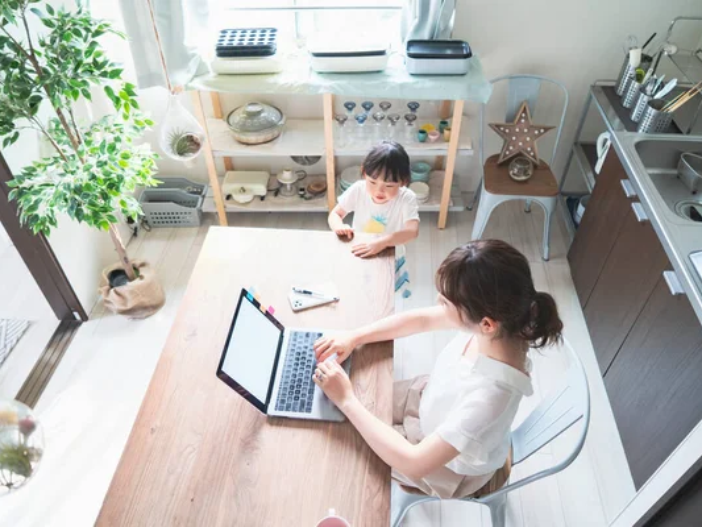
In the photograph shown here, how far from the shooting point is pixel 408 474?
3.86ft

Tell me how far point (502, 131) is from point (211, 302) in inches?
68.5

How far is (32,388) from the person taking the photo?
2.21 metres

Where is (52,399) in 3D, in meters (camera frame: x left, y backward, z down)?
(1.25, -2.17, 0.57)

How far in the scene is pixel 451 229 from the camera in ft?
9.79

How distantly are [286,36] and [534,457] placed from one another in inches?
89.9

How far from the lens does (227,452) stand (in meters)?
1.22

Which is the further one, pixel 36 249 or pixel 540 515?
pixel 36 249

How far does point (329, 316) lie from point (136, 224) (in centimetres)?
193

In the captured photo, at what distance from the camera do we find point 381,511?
1116 mm

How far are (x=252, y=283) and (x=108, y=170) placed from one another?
71cm

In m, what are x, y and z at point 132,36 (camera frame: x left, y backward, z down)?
(0.98, -2.34, -1.02)

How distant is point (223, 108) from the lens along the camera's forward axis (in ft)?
9.47

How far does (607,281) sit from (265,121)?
1770 mm

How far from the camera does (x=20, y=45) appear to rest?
5.43 ft

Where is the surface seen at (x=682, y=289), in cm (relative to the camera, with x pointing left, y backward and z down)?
(-102, -163, 8)

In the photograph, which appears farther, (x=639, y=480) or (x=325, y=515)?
(x=639, y=480)

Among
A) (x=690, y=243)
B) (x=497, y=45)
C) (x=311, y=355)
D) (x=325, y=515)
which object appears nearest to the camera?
(x=325, y=515)

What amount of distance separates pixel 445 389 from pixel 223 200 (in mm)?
1951

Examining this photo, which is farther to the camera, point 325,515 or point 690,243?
point 690,243

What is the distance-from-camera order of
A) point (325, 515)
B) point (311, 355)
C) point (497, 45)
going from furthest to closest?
point (497, 45) > point (311, 355) > point (325, 515)

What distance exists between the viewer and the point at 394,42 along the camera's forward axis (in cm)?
264

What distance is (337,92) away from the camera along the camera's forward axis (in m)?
2.38
